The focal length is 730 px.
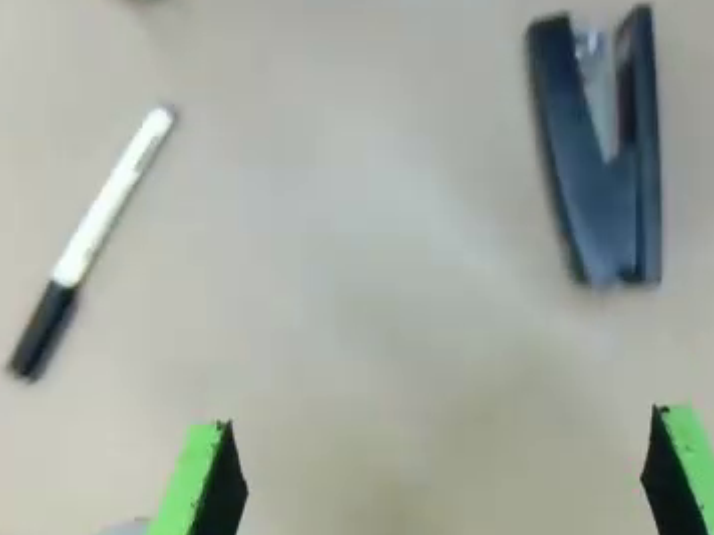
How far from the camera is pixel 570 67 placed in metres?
0.284

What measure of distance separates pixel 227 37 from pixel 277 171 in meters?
0.068

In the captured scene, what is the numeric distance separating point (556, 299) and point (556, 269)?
13mm

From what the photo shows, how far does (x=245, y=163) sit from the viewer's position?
315mm

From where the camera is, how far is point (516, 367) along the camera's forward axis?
1.002 ft

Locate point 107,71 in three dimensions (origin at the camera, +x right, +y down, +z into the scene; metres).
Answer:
(-0.118, -0.091, 0.320)

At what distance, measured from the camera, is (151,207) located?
31.6 centimetres

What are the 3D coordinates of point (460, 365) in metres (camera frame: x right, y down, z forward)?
(0.044, 0.042, 0.306)

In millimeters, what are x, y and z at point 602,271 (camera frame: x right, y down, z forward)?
(98, 2, 281)

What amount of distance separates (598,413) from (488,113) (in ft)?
0.463

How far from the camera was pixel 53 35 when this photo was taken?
1.059ft

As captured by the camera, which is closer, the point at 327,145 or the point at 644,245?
the point at 644,245

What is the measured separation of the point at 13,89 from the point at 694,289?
335 millimetres

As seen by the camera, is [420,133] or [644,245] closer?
[644,245]

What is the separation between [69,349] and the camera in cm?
31.3

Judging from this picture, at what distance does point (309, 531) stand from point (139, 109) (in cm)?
20.4

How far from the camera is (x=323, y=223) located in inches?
12.28

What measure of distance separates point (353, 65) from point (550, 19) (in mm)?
89

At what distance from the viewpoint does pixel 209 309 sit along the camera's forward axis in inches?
12.27

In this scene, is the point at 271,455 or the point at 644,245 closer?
the point at 644,245

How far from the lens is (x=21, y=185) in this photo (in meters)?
0.319
